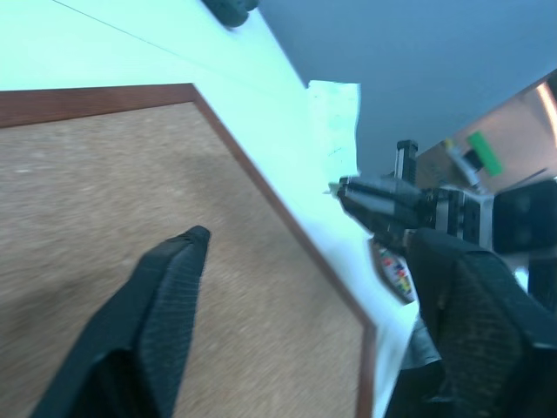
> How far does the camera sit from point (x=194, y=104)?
about 300 mm
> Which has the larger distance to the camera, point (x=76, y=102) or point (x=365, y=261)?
point (x=365, y=261)
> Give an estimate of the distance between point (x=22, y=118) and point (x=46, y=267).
about 76 mm
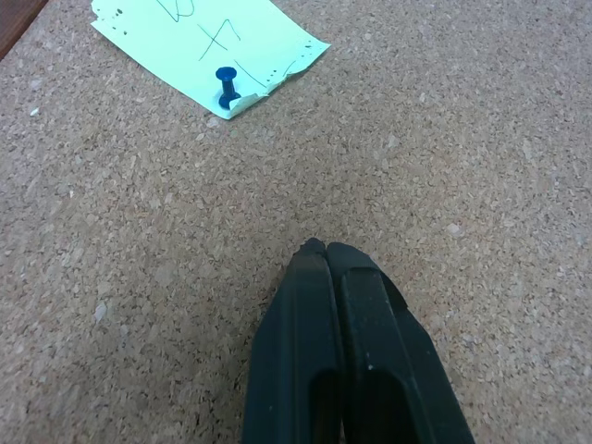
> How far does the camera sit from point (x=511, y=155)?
about 127 mm
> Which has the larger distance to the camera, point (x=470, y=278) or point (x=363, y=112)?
point (x=363, y=112)
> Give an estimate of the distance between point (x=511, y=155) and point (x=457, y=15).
about 74 mm
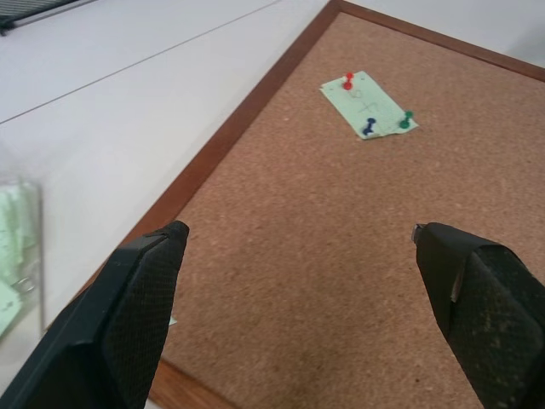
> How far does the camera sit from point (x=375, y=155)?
about 251 mm
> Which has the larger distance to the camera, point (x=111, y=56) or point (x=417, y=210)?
point (x=111, y=56)
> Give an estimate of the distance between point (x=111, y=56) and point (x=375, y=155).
about 253 mm
